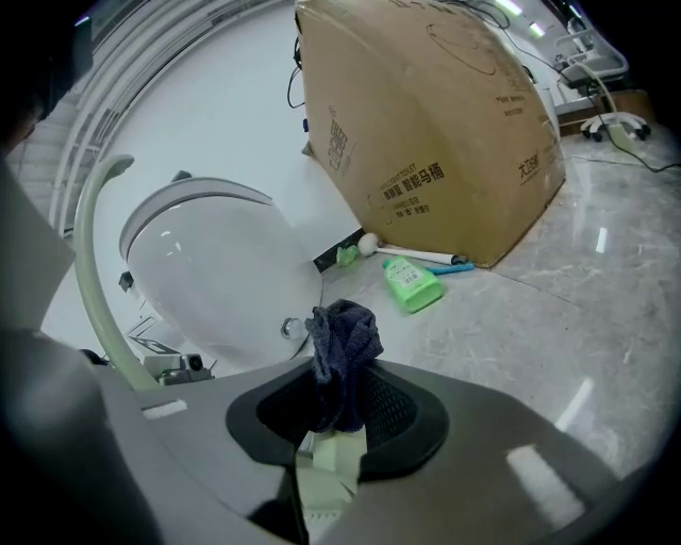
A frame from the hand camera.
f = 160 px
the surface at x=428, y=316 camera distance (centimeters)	25
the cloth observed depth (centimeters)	10
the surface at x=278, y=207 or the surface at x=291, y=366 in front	surface at x=291, y=366
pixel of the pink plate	can't see any pink plate
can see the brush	yes
